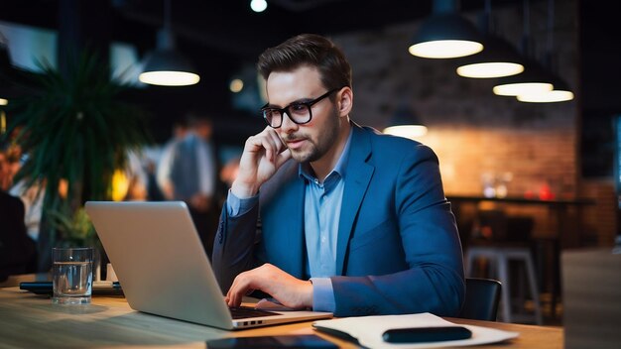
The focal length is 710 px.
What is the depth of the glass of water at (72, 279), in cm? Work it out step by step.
Edges: (72, 247), (72, 304)
Actual size across the line of sight ≈ 14.2 cm
Size in pixels = 304 - 247 = 57 px
Distance = focal length × actual size / size in pixels = 710 × 14.2 / 57 = 176.9 cm
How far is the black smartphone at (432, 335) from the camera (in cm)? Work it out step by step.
Edges: (381, 337), (472, 333)
Actual size across the line of sight ≈ 15.4 cm
Size in pixels = √((472 - 381)² + (337 - 333)²) = 91 px
Distance = focal length × actual size / size in pixels = 710 × 15.4 / 91 = 120.2 cm
